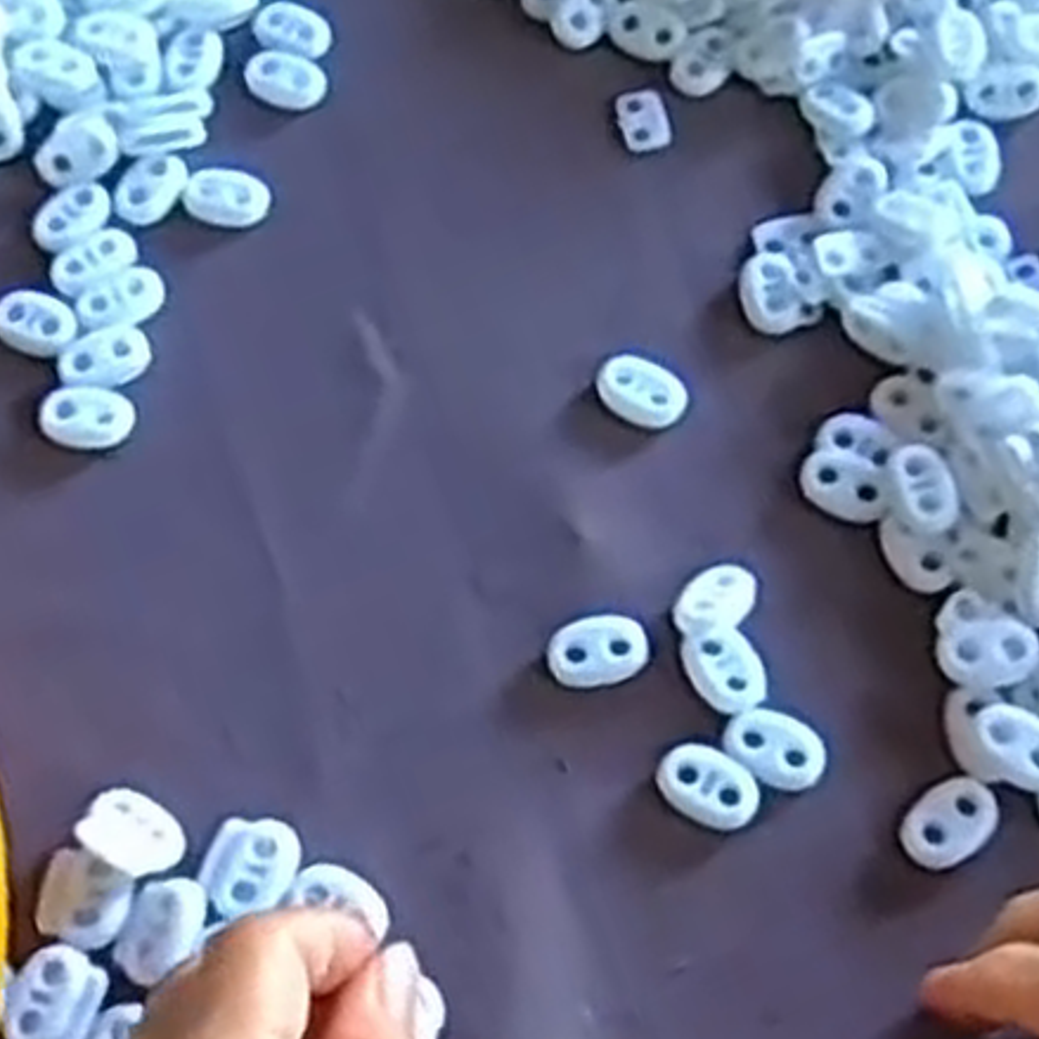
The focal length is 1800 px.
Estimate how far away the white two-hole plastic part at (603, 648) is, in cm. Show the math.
Endpoints: (544, 652), (650, 652)
Physical span ≈ 2.4 cm
Apparent span = 650 - 544 = 106 px
Distance from the camera = focal length × physical span / apparent span = 1800 × 2.4 / 106 = 40.8 cm
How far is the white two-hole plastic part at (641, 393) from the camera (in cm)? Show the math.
Endpoints: (600, 367), (682, 419)
Physical span ≈ 2.4 cm
Apparent span = √((682 - 600)² + (419 - 367)²) = 97 px
Distance from the camera = focal length × physical span / apparent span = 1800 × 2.4 / 97 = 44.5 cm
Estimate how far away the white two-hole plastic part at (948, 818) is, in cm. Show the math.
Endpoints: (911, 862), (987, 786)
Physical span ≈ 2.3 cm
Apparent span = √((987 - 911)² + (862 - 786)²) = 107 px
Distance from the camera = focal length × physical span / apparent span = 1800 × 2.3 / 107 = 38.7 cm
